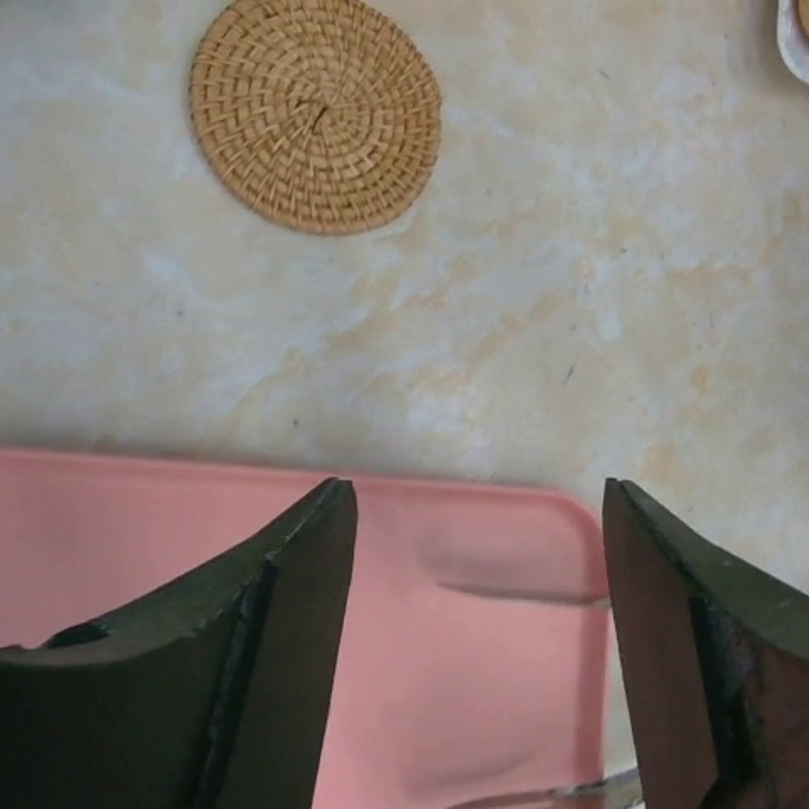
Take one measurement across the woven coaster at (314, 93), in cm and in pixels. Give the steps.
Real span: about 9.7 cm
Opposite edges: (192, 117), (439, 117)
Span in pixels = 439 - 192 = 247 px
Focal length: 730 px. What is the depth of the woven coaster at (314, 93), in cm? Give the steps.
Distance = focal length * real span / span in pixels = 730 * 9.7 / 247 = 28.7 cm
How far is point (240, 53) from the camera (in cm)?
27.3
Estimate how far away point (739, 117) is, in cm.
37.3
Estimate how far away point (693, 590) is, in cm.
8.8
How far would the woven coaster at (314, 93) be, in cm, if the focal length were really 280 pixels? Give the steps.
Distance = focal length * real span / span in pixels = 280 * 9.7 / 247 = 11.0 cm
